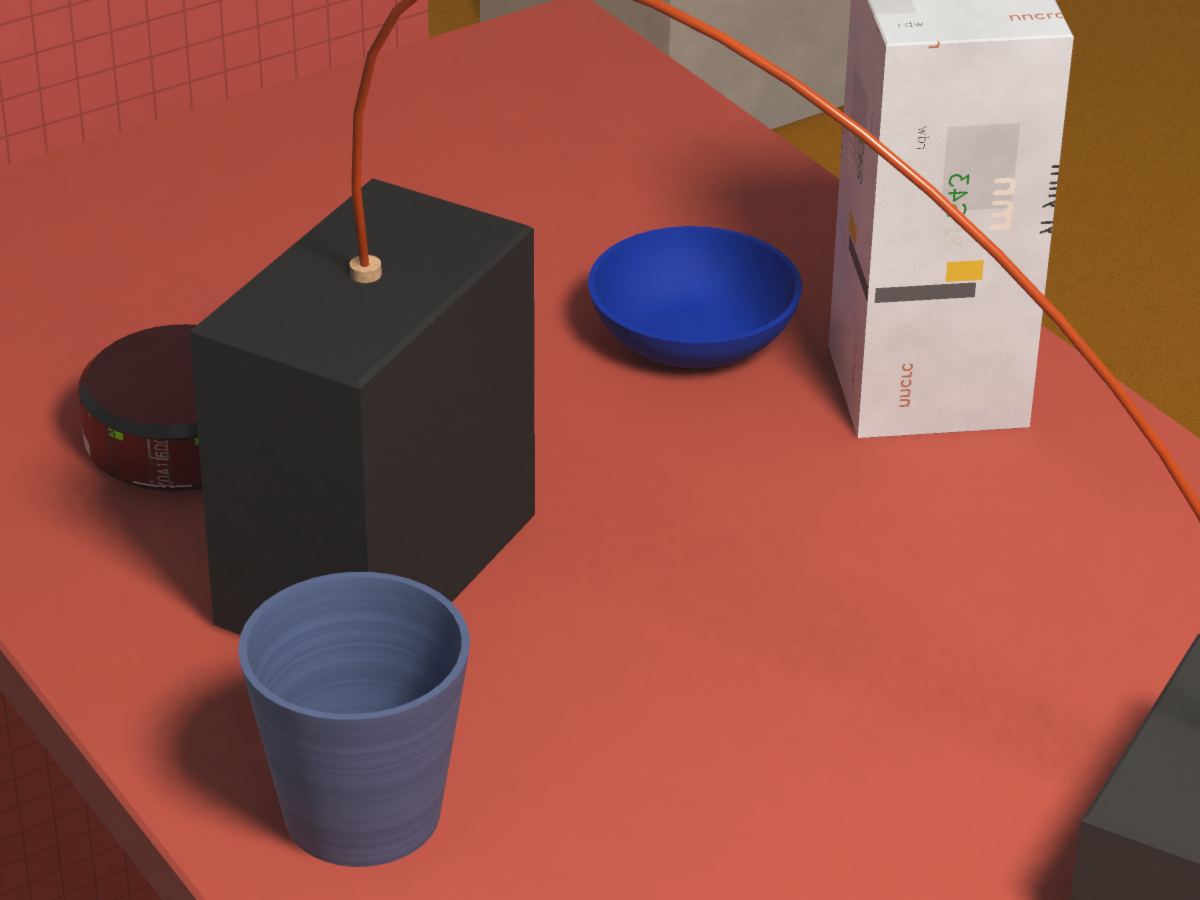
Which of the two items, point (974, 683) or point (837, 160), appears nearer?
point (974, 683)

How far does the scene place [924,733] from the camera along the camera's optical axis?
3.956 ft

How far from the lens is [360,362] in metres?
1.149

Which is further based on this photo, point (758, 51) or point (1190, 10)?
point (1190, 10)

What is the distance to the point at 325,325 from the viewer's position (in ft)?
3.833

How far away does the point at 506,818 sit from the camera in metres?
1.164

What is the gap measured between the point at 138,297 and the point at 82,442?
4.59 inches

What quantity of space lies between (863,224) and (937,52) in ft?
0.316

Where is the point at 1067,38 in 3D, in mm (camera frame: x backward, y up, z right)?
(-1256, 167, 190)

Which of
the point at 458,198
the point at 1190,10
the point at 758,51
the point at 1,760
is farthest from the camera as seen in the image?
the point at 1190,10

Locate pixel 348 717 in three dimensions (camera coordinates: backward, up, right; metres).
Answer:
(-1.084, -0.094, -0.088)

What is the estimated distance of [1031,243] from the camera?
131.3 cm

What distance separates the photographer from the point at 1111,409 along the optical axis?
1.384 m

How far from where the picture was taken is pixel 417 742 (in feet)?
3.624

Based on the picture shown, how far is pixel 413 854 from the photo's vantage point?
1.148 m

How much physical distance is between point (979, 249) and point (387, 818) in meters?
0.374

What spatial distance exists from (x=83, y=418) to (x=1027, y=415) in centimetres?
41.4
